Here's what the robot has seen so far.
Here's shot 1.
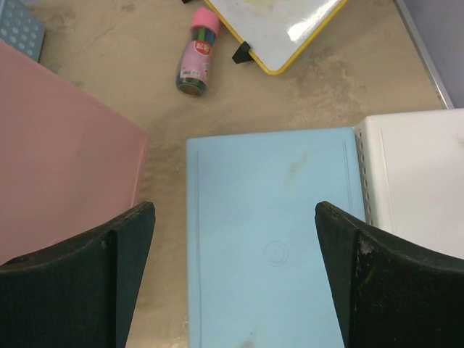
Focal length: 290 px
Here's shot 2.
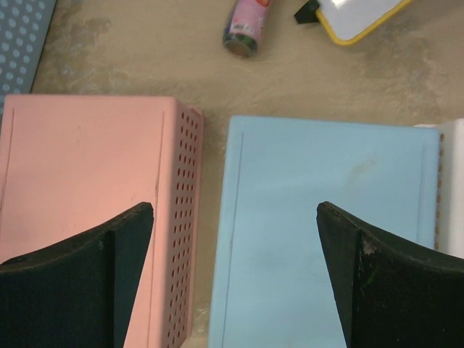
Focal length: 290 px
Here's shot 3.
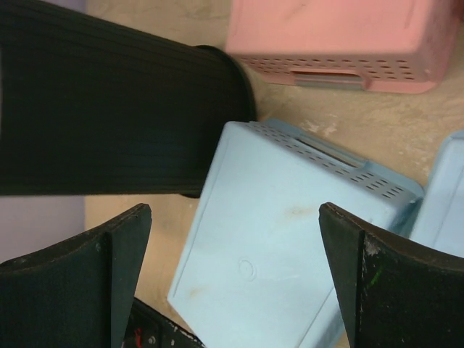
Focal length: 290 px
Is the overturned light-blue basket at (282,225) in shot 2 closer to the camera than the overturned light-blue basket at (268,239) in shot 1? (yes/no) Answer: yes
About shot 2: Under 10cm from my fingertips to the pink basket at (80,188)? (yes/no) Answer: no
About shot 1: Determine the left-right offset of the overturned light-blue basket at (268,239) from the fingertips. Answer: 3.5cm to the right
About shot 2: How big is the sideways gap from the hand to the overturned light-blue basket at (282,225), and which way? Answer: 4.3cm to the right
